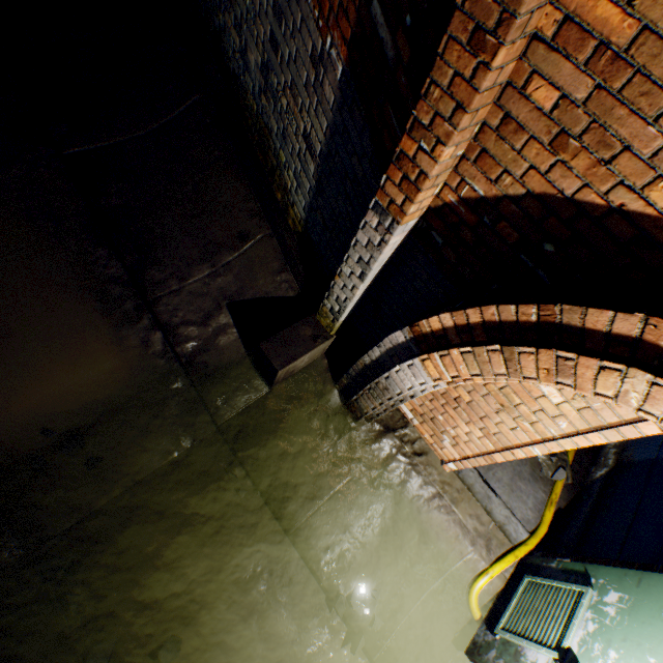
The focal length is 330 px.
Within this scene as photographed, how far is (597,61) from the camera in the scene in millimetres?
1158

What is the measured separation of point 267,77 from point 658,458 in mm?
5522

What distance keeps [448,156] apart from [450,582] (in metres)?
3.71

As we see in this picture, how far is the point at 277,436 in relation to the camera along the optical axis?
11.5 feet

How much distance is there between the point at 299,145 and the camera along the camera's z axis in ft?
9.05

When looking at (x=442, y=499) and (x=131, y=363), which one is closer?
(x=131, y=363)

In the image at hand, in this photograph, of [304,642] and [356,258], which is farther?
[304,642]

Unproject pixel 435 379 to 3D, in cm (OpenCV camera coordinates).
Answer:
(73, 34, 231)

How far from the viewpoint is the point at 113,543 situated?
2.84 m

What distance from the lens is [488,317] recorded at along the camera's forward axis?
1841 mm

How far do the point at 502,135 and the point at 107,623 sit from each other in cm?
426

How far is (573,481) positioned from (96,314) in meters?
5.50

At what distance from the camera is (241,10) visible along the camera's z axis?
101 inches

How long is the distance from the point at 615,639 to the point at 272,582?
101 inches

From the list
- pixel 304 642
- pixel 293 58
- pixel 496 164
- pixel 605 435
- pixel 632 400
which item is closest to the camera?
pixel 632 400

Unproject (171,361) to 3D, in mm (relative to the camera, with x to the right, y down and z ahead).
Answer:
(-1598, 295, 3311)

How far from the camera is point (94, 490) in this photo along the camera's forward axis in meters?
2.91

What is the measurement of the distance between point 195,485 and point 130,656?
4.05 ft

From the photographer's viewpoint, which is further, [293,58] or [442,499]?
[442,499]

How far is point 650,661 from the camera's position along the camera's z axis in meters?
1.94

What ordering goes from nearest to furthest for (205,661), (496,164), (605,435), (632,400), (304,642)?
(632,400)
(496,164)
(605,435)
(205,661)
(304,642)

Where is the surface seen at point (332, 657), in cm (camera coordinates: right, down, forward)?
(0, 287, 292)

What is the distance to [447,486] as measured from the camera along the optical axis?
3.46 m
